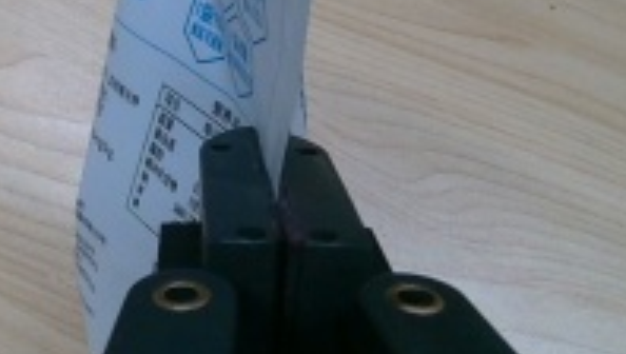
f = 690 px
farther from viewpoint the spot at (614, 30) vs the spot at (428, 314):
The spot at (614, 30)
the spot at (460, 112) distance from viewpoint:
26.5 centimeters
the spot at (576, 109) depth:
27.4 centimeters
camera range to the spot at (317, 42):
26.8 centimeters
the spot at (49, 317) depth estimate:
20.5 centimeters
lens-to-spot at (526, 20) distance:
28.9 centimeters
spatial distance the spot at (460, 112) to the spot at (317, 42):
5.9 centimeters
